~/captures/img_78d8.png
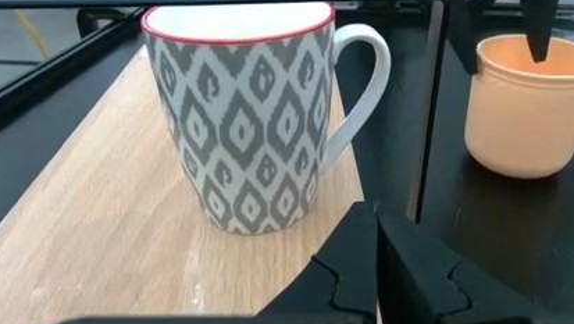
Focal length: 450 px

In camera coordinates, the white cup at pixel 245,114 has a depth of 18.9cm.
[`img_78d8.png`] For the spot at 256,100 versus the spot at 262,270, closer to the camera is the spot at 256,100.
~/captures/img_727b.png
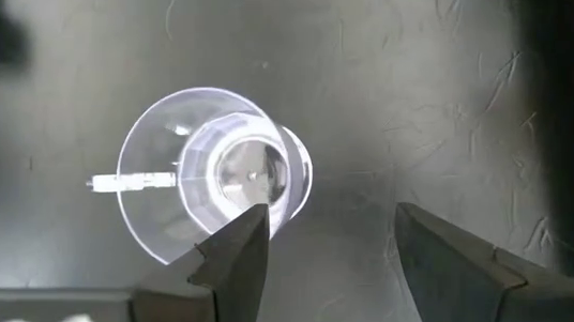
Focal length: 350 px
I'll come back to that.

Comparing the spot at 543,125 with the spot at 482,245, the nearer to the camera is the spot at 482,245.
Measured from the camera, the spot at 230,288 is 6.6cm away.
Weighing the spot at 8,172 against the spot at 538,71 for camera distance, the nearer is the spot at 538,71.
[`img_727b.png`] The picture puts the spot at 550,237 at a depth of 18.0cm.
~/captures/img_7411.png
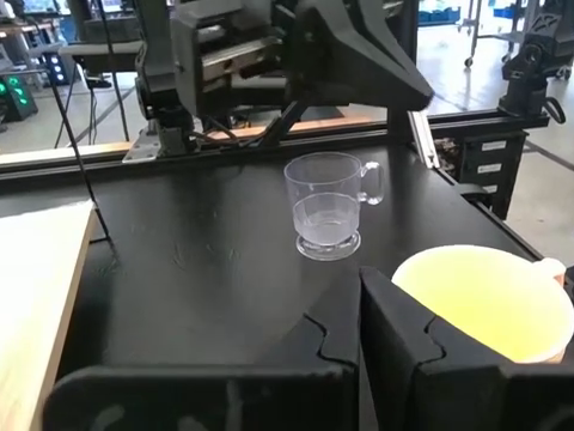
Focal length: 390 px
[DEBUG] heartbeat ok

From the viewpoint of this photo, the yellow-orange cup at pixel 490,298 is 20.3cm away.
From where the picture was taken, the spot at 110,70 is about 103.9cm away.
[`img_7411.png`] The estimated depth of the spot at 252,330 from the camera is 31.0cm.
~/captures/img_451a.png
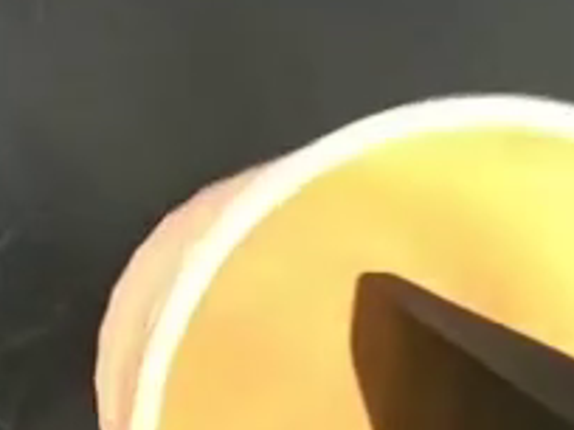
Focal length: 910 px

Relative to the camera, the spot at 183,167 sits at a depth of 19.2cm.
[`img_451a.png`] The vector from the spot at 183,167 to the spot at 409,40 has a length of 5.6cm.
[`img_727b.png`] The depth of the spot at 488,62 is 18.8cm.
